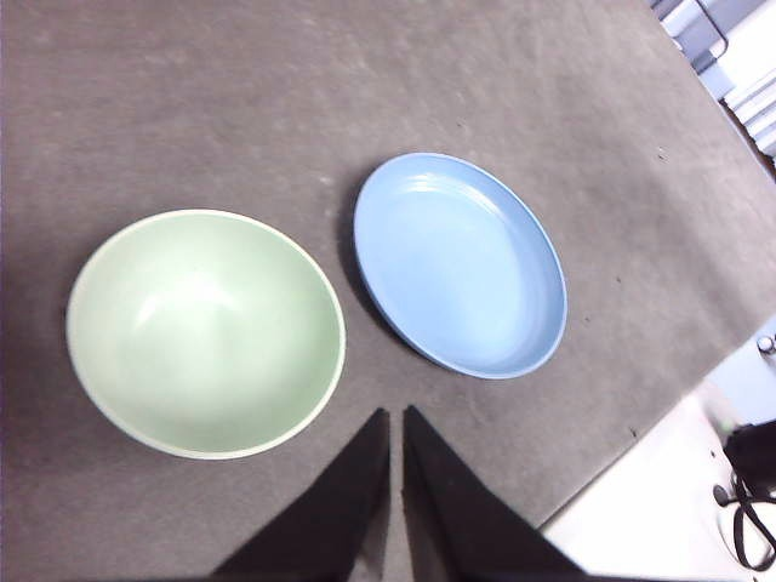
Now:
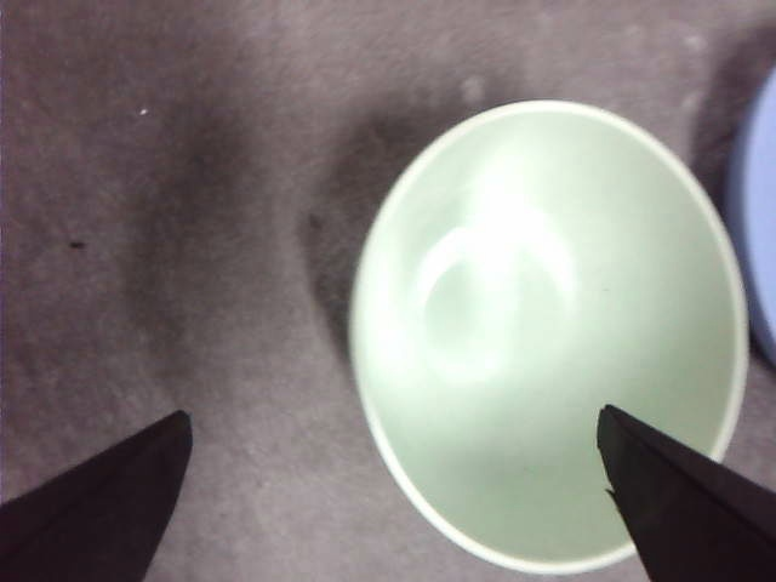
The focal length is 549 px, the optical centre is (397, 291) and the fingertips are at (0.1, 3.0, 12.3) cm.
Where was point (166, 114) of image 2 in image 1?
out of view
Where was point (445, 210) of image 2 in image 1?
[141, 281]
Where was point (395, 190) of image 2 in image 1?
[89, 263]
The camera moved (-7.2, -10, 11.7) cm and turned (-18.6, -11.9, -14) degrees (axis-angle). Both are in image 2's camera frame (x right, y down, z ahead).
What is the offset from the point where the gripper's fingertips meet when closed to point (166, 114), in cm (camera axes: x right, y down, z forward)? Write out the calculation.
Match in image 1: out of view, so can't triangulate
Estimated depth ≈ 18.0 cm
Right of the camera = (x - centre x) · depth / focal length = (166 - 397) · 18.0 / 549 = -7.6 cm
Down from the camera = (y - centre y) · depth / focal length = (114 - 291) · 18.0 / 549 = -5.8 cm
From the fingertips = (right, down, depth) - fingertips = (-7.6, -5.8, 18.0) - (0.1, 3.0, 12.3) = (-7.7, -8.8, 5.7) cm
If I closed now, would that point be between the fingertips? no
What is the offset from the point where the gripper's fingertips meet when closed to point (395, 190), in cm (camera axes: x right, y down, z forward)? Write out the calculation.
Match in image 1: (89, 263)
Lens distortion: small
Without the rotation = (89, 263) rotated by (18.6, 11.9, 14) degrees = (242, 24)
Disparity in y = 24 - 190 = -166 px
Pixels from centre = 24 - 291 = -267 px
Depth = (focal length · move down - pixels from centre · move ahead) / disparity = (549 · (-10) - (-267) · 11.7) / (-166) = (-5490 - (-3123.9)) / (-166) = -2366.1 / (-166) = 14.3 cm
Right of the camera = (x - centre x) · depth / focal length = (395 - 397) · 14.3 / 549 = -0.1 cm
Down from the camera = (y - centre y) · depth / focal length = (190 - 291) · 14.3 / 549 = -2.6 cm
From the fingertips = (right, down, depth) - fingertips = (-0.1, -2.6, 14.3) - (0.1, 3.0, 12.3) = (-0.2, -5.6, 2.0) cm
If I closed now, would that point be between the fingertips? no
